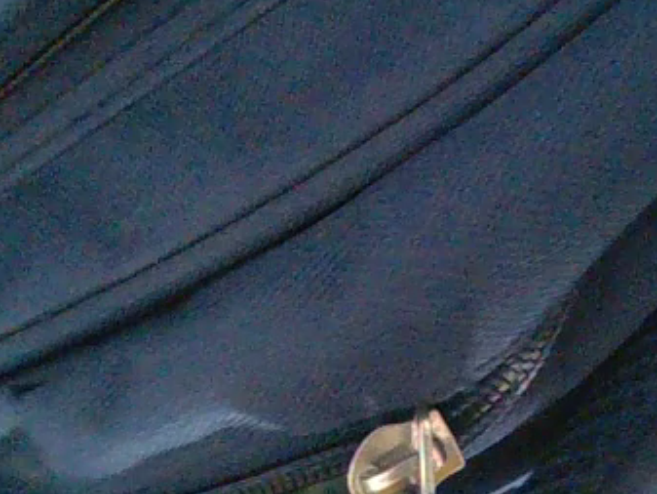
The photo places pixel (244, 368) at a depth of 0.112 metres.
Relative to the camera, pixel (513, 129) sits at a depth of 0.103 metres.
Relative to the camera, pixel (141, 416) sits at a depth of 0.117 metres.
